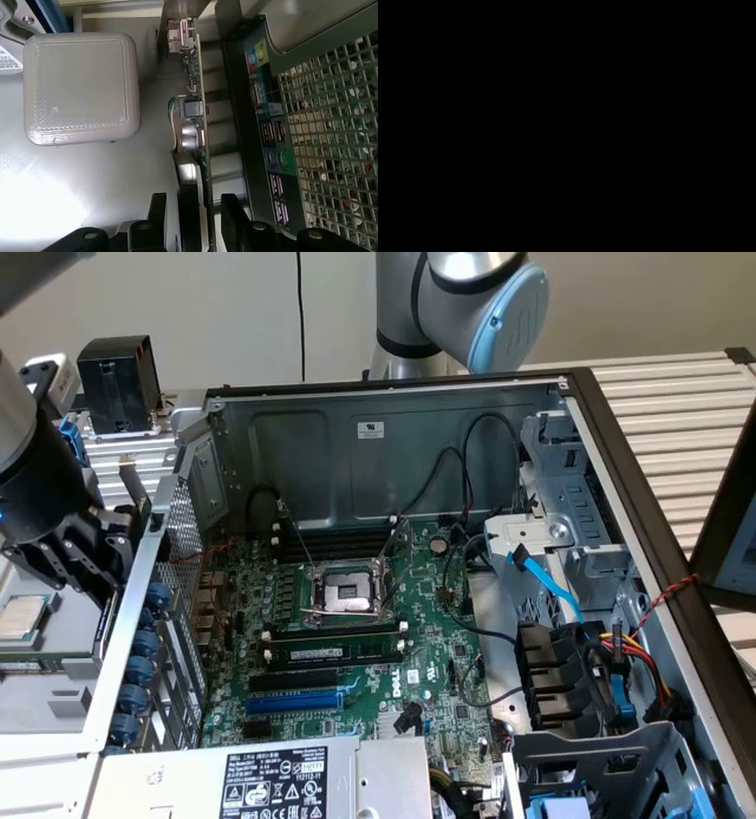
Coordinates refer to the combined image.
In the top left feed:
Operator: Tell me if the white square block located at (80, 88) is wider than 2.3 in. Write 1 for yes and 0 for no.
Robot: 0
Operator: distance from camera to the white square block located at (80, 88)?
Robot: 3.0 in
